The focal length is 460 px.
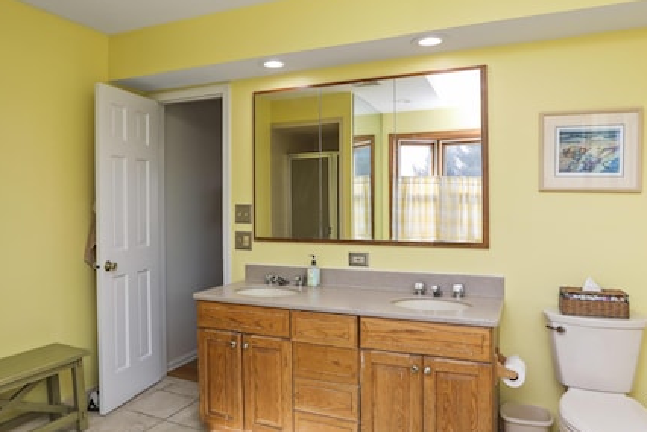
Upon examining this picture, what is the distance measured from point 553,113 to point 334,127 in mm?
1230

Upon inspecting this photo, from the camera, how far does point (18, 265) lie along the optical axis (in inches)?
106

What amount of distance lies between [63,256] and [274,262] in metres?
1.36

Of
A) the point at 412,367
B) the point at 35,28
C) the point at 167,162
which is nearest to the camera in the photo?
the point at 412,367

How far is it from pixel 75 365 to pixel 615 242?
119 inches

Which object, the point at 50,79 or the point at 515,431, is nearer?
the point at 515,431

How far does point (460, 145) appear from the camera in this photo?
2.64 metres

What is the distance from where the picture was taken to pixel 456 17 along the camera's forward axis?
7.50 ft

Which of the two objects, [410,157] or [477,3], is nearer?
[477,3]

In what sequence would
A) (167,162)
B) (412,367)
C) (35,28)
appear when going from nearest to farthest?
(412,367) → (35,28) → (167,162)

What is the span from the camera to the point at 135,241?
10.6 feet

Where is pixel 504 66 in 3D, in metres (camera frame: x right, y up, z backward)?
(0.99, 0.81, -2.56)

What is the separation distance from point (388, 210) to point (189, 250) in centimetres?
201

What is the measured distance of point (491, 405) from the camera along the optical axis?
2.06 meters

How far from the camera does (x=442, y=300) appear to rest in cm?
254

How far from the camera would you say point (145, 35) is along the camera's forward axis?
3.10 metres

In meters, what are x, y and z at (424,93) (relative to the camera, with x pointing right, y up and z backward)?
(0.59, 0.71, -2.72)

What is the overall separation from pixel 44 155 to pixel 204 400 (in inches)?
70.0

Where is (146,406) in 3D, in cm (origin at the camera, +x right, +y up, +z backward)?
(-118, -127, -305)

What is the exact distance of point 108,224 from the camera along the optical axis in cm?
297

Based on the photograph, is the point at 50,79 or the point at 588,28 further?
the point at 50,79

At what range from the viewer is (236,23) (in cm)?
278

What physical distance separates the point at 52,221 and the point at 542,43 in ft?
9.97
